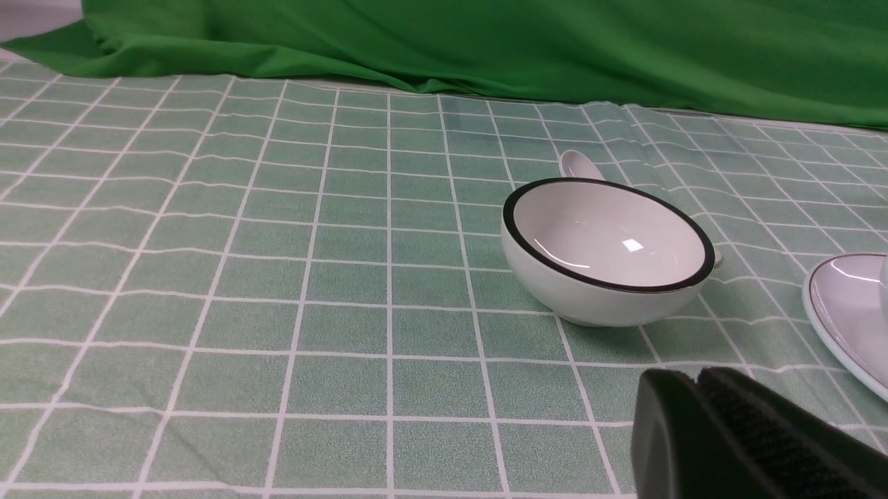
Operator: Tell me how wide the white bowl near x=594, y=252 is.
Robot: 0.112 m.
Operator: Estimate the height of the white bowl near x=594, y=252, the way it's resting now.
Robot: 0.053 m.
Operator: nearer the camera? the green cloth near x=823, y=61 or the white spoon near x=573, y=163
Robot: The white spoon.
